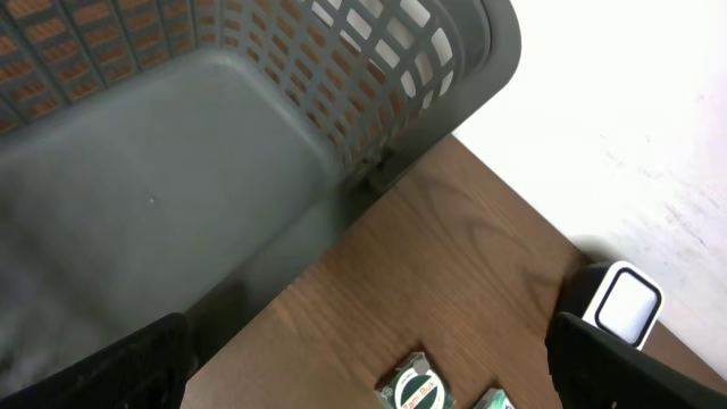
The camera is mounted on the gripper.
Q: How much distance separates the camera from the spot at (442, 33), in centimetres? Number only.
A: 25.7
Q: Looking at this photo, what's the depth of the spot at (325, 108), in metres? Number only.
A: 0.388
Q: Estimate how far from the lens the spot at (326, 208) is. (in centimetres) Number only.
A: 14.2
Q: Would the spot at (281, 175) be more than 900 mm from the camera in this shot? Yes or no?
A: No
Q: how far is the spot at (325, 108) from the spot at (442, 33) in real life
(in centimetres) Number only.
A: 16.4
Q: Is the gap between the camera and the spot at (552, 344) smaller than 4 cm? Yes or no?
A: No
